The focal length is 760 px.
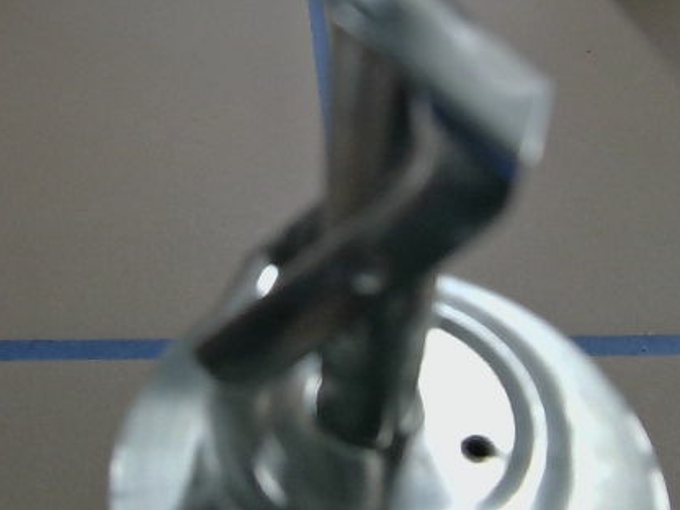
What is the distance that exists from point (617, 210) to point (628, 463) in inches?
8.78

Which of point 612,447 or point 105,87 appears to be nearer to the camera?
point 612,447

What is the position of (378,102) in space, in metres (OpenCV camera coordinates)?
(0.006, -0.022, 0.112)

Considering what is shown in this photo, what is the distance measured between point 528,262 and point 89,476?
0.209 m

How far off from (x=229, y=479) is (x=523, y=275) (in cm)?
22.3

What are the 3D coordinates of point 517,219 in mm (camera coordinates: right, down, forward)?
(85, -17, 371)

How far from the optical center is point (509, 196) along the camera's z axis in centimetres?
11.4

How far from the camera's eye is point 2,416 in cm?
26.4

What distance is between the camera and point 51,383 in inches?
10.88

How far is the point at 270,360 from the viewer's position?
0.443 feet

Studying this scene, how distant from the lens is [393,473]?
0.146m

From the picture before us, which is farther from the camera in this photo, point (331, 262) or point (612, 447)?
point (612, 447)

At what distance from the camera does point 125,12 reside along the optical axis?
1.620 ft

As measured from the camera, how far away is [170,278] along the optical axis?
1.052 ft

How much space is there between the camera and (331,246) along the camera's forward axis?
0.124 m

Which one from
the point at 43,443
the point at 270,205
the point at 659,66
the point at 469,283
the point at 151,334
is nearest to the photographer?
the point at 43,443

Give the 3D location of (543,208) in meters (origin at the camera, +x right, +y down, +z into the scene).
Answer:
(0.099, -0.023, 0.379)

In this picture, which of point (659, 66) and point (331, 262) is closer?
point (331, 262)

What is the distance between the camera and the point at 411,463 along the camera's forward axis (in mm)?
148

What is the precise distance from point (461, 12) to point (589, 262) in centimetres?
24.6

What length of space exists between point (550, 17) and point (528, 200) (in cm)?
21.2

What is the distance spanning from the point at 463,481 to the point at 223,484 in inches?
1.84

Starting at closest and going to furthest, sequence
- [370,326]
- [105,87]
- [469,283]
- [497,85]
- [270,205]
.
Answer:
1. [497,85]
2. [370,326]
3. [469,283]
4. [270,205]
5. [105,87]
